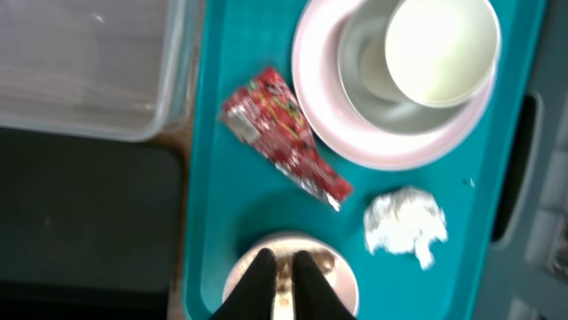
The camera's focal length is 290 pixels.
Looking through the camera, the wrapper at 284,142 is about 261mm away.
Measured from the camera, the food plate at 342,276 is 268mm away.
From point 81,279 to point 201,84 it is 229mm.
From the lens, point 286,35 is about 265mm away.
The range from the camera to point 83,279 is 285mm.
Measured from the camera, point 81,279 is 285mm away.
